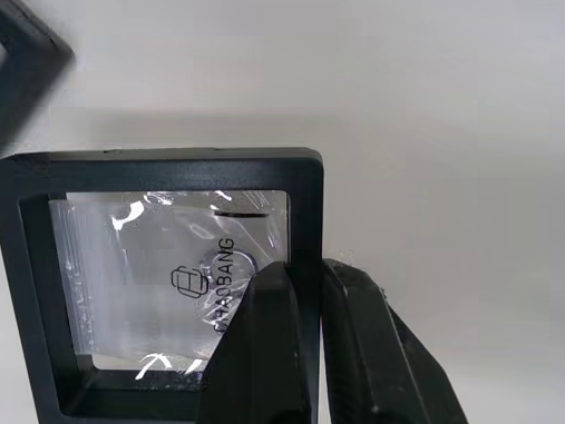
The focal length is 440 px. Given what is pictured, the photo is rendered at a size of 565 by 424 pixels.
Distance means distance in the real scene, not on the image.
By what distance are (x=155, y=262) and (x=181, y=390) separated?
0.105ft

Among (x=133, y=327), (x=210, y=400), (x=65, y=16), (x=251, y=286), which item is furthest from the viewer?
(x=65, y=16)

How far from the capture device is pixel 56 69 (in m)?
0.129

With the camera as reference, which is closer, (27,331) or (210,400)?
(210,400)

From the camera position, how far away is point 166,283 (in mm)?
101

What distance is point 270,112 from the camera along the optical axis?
0.130 meters

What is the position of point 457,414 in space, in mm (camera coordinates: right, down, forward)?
(24, 28, 60)

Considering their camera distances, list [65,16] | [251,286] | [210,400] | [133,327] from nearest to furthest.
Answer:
1. [210,400]
2. [251,286]
3. [133,327]
4. [65,16]

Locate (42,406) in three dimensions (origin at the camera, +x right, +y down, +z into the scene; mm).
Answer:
(-56, 46, 99)

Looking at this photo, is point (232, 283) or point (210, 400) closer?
point (210, 400)

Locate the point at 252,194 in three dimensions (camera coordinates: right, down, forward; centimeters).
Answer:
(-0.7, -0.4, 9.6)

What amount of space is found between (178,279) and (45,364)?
36 millimetres

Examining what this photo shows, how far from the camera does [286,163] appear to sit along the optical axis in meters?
0.087

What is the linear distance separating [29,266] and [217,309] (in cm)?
4.2

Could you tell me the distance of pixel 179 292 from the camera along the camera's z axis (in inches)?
4.01

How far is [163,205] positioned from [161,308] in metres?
0.025

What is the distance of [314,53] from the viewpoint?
0.414 ft

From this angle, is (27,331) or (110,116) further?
(110,116)

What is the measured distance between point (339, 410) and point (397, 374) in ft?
0.047

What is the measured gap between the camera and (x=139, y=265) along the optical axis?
10.0cm

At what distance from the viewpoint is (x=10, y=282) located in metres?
0.094

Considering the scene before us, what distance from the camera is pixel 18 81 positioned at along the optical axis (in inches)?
4.70
